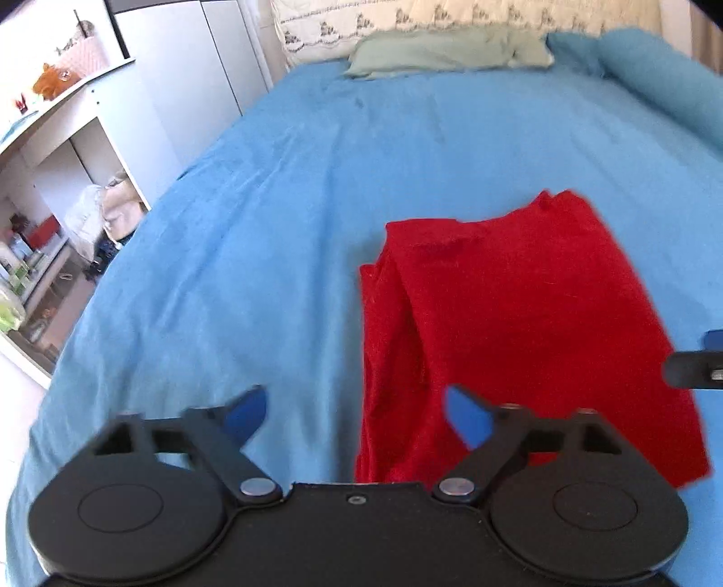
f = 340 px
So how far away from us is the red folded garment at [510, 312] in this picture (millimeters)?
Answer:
Estimated at 186 millimeters.
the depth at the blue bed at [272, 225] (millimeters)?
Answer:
The blue bed at [272, 225] sits about 357 millimeters away.
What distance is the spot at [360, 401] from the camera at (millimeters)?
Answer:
The depth is 212 millimeters.
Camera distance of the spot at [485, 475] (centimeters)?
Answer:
6.4 centimeters, roughly.
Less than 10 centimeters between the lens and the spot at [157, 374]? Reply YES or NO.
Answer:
NO.
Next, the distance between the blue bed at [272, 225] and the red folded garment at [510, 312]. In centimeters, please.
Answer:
About 27.1 centimeters.
